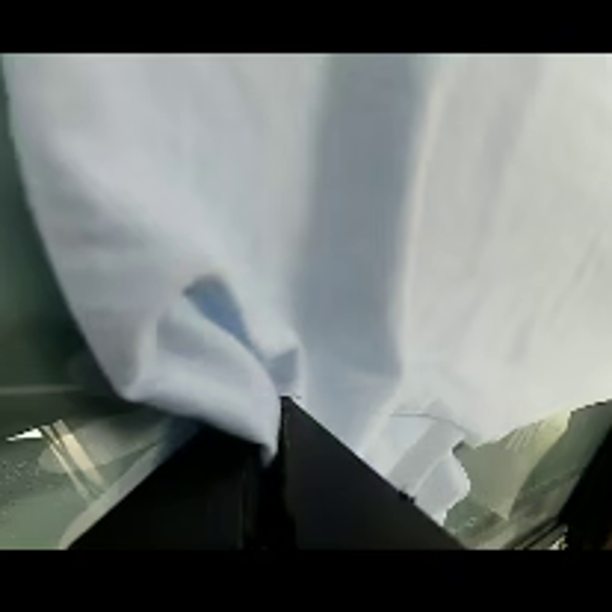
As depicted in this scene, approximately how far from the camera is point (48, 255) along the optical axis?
122 millimetres

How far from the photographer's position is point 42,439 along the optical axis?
0.459ft

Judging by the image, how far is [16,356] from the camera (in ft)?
0.418

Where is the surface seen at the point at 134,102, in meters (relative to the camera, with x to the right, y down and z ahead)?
(-0.030, -0.035, 0.122)

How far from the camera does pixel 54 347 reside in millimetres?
132

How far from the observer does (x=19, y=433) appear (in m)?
0.135

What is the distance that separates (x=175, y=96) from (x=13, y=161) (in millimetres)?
32

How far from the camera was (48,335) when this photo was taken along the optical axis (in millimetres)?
130

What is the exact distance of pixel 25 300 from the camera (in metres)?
0.124

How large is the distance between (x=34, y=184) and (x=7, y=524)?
7.3 centimetres

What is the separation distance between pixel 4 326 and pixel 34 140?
3.4cm

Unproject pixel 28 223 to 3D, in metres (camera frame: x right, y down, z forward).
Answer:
(-0.047, -0.014, 0.118)

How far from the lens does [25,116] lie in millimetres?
109

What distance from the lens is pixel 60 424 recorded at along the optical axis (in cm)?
14.1

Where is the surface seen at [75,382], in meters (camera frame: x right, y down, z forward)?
(-0.046, 0.015, 0.139)

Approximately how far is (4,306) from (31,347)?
0.011m
